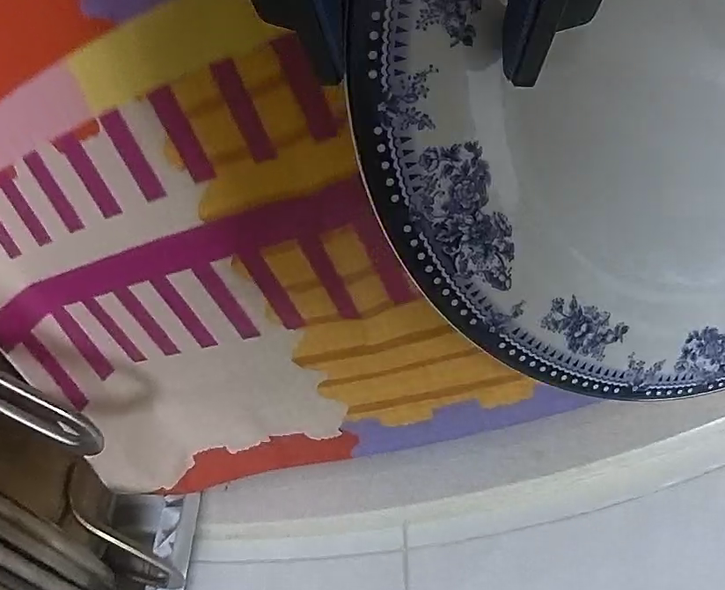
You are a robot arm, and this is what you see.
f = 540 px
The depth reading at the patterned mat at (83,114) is 17.2 centimeters.
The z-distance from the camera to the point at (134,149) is 18.1 centimeters.
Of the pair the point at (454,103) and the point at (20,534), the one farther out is the point at (20,534).
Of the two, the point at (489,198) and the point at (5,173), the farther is the point at (5,173).
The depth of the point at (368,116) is 10.9 centimeters.
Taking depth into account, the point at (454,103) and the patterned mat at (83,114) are 13.9 centimeters apart.
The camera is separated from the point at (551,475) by 24.8 centimeters.
